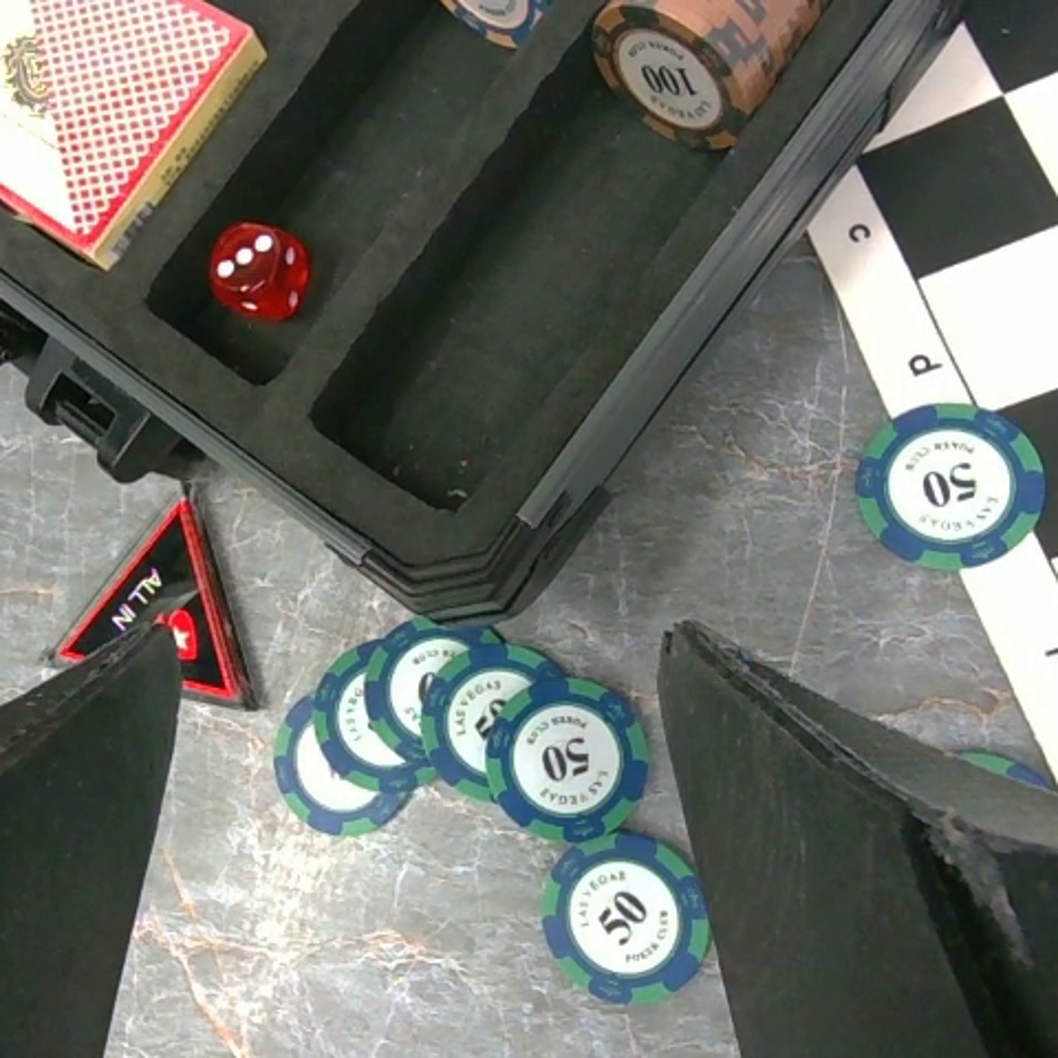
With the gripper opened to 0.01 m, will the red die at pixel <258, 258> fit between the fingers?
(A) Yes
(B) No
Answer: (B)
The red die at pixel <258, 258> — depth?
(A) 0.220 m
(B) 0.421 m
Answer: (A)
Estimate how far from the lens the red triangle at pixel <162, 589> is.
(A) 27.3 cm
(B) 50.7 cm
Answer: (A)
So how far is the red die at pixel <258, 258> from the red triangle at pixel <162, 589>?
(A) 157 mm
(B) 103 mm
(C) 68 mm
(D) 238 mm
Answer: (B)
